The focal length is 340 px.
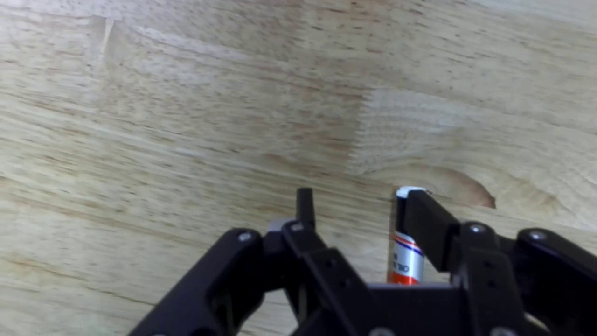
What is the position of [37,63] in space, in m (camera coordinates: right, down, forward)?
(-0.141, -0.057, 0.184)

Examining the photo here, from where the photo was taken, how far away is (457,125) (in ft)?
0.60

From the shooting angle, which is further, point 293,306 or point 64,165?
point 64,165

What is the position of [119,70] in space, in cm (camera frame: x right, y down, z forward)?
(-9.7, -5.3, 18.3)

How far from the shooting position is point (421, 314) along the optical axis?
3.38 inches

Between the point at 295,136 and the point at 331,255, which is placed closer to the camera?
the point at 331,255

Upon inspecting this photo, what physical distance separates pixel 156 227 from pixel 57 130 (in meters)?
0.07

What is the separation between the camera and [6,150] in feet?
0.62

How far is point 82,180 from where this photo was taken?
0.618 ft

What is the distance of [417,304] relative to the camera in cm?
9.0

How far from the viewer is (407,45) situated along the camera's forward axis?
0.18 m

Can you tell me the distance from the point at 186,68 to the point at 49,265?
0.444 ft

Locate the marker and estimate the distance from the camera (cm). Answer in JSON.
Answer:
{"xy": [406, 254], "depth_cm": 18.4}

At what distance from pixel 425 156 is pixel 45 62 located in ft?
0.69

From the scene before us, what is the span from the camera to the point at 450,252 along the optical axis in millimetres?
116

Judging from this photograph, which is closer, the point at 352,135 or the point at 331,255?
the point at 331,255

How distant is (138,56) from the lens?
0.18m

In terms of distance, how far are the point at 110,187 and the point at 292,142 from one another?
103mm
